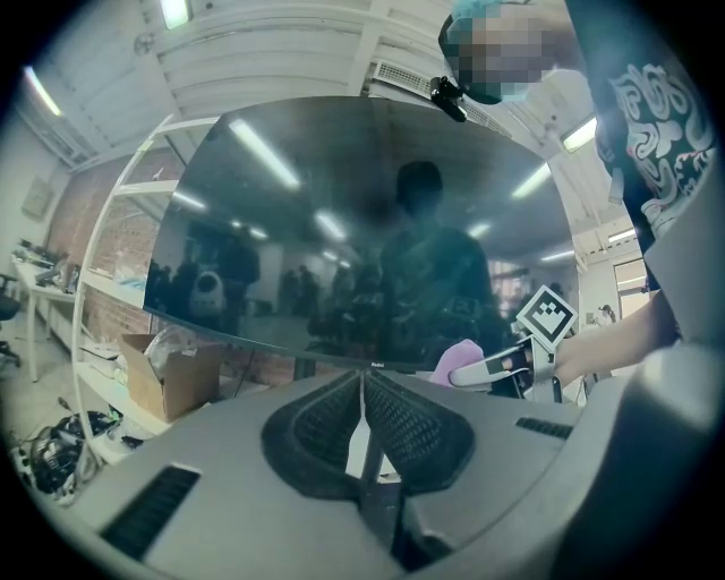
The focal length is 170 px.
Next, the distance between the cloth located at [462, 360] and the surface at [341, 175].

The distance is about 42.0 centimetres.

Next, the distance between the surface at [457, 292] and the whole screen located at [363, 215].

The distance is about 23.9 centimetres.

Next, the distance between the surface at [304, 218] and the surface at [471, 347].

The distance is about 37.9 centimetres.

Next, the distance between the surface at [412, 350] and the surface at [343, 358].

The distance is about 12.6 centimetres.

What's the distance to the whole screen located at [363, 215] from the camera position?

Roughly 32.1 centimetres from the viewpoint.

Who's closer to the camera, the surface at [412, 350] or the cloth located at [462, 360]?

That's the cloth located at [462, 360].

